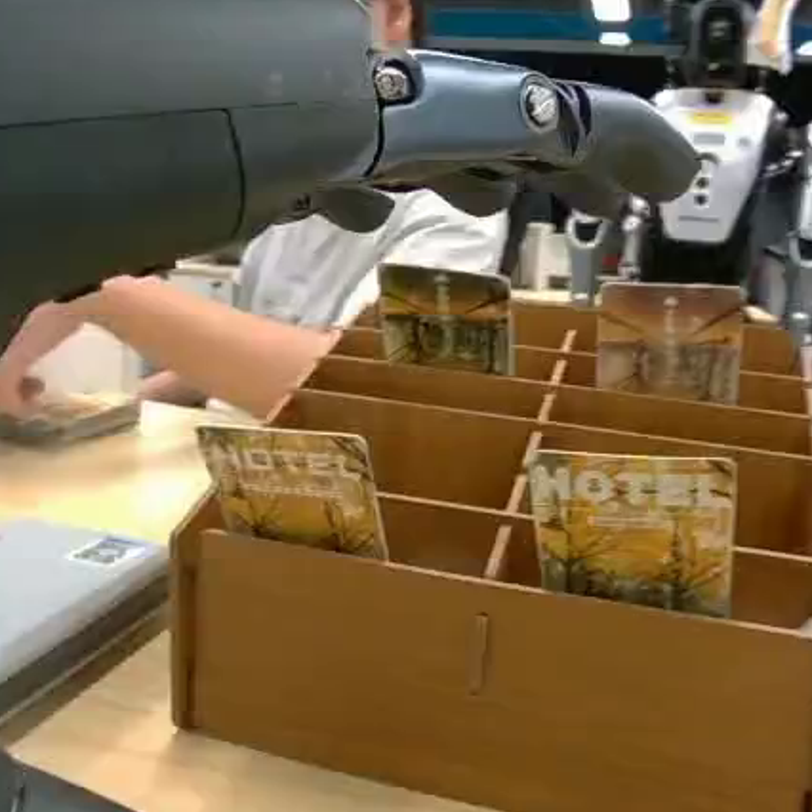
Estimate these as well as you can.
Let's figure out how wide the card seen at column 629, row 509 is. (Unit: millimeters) A gripper closing on the card seen at column 629, row 509 needs an opening of about 52 mm.
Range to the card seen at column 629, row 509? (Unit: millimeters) The range from the camera to the card seen at column 629, row 509 is 216 mm.
